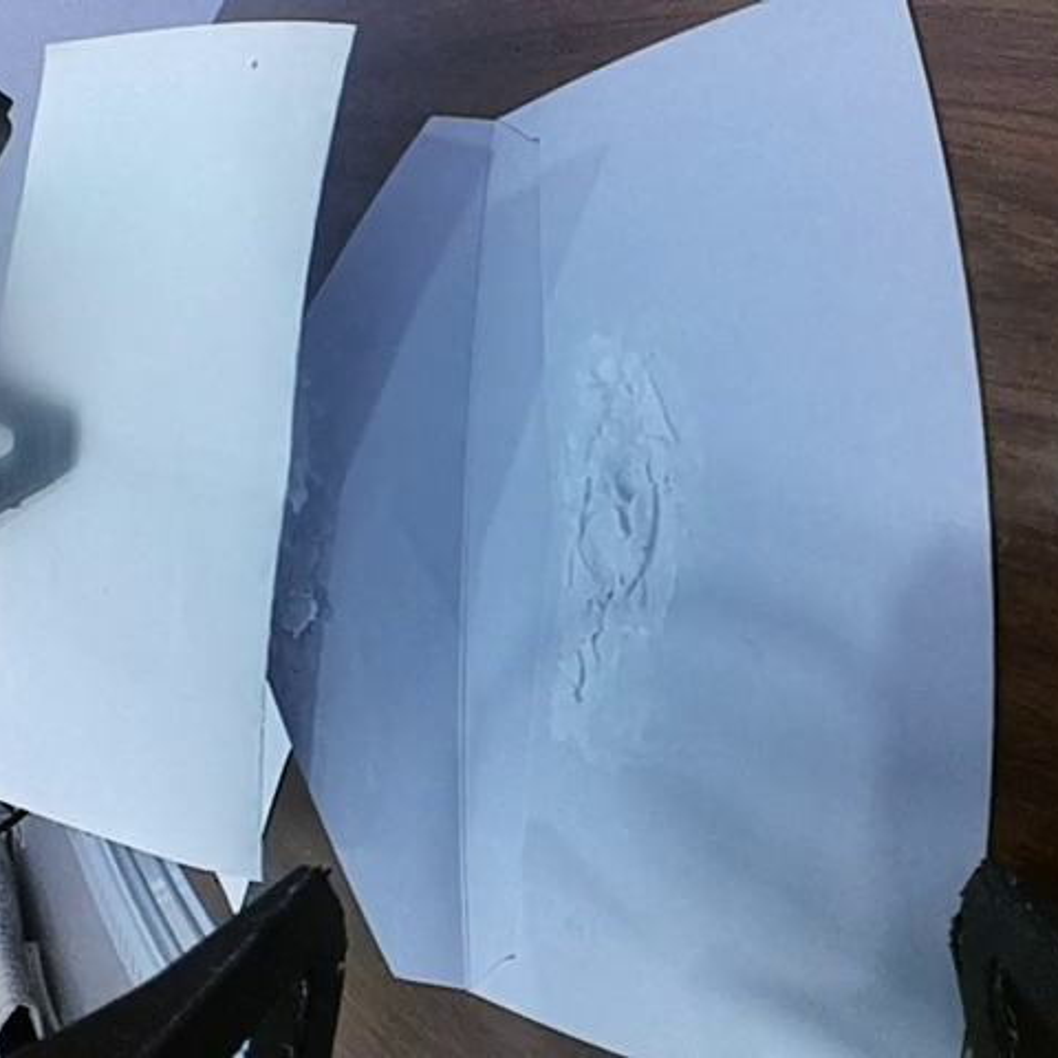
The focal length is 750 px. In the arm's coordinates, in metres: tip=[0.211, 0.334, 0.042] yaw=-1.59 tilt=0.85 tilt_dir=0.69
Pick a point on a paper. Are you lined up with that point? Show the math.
Paper: at (155, 292)
Spot straight below the gripper: (754, 876)
Offset right in the picture ≈ -0.095 m
Offset up in the picture ≈ 0.113 m
Picture right, in the arm's axes = (cos(yaw), sin(yaw)) = (cos(-1.59), sin(-1.59)) = (-0.019, -1.000)
Picture up, in the arm's axes = (-sin(yaw), cos(yaw)) = (1.000, -0.019)
Move = offset right · picture right + offset up · picture up = -0.095 · (-0.019, -1.000) + 0.113 · (1.000, -0.019) = (0.115, 0.093) m
New position = tip + move = (0.211, 0.334) + (0.115, 0.093) = (0.326, 0.427) m
Distance to move = √(0.115² + 0.093²) = 0.148 m
Lined up (within 0.02 m)? 0.148 ≥ 0.02, so no
